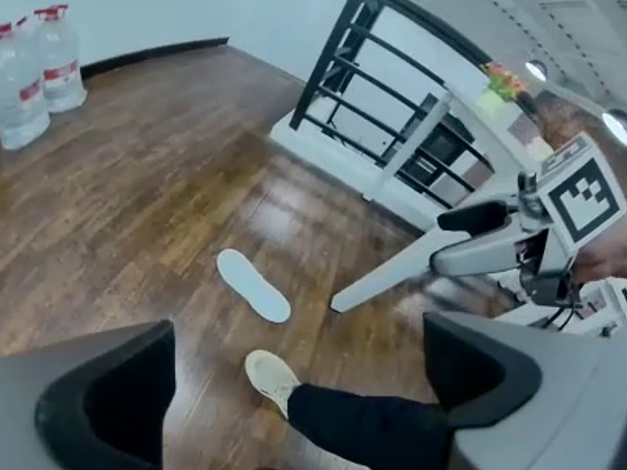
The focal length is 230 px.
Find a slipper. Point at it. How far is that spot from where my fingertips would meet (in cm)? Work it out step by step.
Where the fingertips would meet: pixel (314, 313), depth ~ 11.0 cm
Slipper: pixel (254, 286), depth ~ 82.5 cm
Forward = object depth - fingertip depth = 82.5 - 11.0 = 71.5 cm
Right of the fingertips ~ -17.0 cm
Down from the fingertips ~ 24.0 cm
Straight-line distance = sqrt(forward**2 + right**2 + down**2) = sqrt(71.5**2 + (-17.0)**2 + 24.0**2) = 77.3 cm
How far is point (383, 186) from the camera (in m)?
1.438
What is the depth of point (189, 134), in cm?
119.9
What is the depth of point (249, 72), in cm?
207.6
